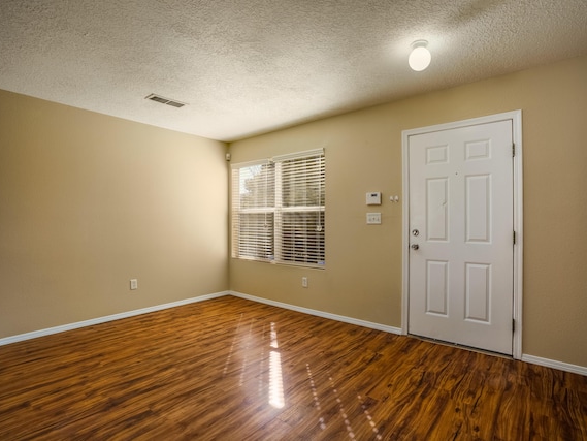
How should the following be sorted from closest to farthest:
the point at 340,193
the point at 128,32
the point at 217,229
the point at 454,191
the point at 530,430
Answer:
the point at 530,430, the point at 128,32, the point at 454,191, the point at 340,193, the point at 217,229

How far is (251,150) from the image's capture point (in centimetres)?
504

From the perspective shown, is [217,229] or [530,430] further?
[217,229]

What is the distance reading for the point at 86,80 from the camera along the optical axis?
313 cm

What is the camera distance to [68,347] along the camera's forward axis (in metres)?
3.30

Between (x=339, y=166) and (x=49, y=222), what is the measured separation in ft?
10.7

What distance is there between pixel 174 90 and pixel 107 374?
2.61m

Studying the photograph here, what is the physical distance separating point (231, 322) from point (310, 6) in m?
3.26

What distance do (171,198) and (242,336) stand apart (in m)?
2.23

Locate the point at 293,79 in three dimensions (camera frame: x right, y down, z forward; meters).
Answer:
(0.00, -1.29, 3.06)

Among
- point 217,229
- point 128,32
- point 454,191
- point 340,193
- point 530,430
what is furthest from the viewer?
point 217,229

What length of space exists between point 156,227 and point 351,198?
2603 millimetres

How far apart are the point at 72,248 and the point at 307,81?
313 centimetres

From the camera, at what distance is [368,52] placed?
2586 mm

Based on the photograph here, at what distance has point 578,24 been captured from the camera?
7.17ft

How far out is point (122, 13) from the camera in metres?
2.22

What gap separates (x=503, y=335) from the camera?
2883 millimetres

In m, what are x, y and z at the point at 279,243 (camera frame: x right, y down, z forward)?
(-0.19, 0.32, 4.68)

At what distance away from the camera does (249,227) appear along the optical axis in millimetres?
5136

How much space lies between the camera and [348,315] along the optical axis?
12.8ft

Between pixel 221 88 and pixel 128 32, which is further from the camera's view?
pixel 221 88

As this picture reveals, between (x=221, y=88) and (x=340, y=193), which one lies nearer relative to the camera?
(x=221, y=88)

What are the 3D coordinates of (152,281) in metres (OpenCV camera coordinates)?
(-1.85, 0.80, 4.47)
